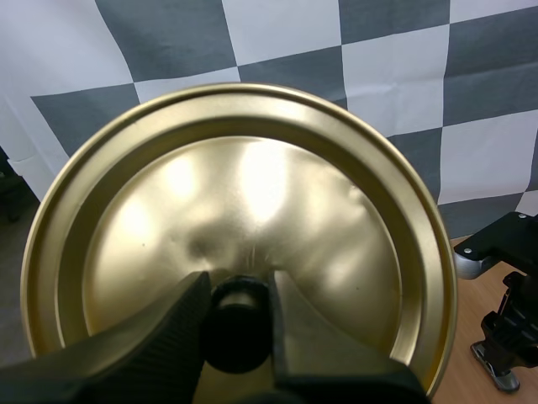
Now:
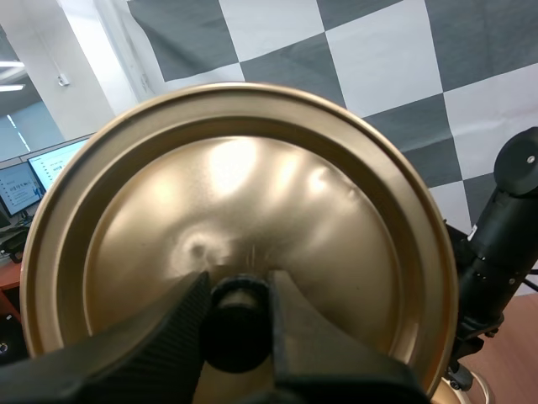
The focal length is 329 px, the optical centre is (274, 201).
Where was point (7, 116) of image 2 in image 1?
out of view
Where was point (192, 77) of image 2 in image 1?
out of view
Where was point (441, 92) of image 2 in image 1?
[340, 44]
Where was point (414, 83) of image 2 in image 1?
[312, 29]
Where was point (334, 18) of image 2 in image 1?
out of view
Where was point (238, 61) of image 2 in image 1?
out of view
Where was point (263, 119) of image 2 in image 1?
moved
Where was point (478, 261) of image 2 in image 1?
hidden
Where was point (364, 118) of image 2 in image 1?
[253, 64]
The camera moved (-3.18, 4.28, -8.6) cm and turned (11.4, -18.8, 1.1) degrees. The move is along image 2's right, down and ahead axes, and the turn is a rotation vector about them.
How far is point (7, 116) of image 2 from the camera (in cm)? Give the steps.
Same point in image 1: out of view, so can't triangulate
Depth by eye ≈ 341.0 cm
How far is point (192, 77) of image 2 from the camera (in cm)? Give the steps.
Same point in image 1: out of view, so can't triangulate
Depth by eye ≈ 61.5 cm
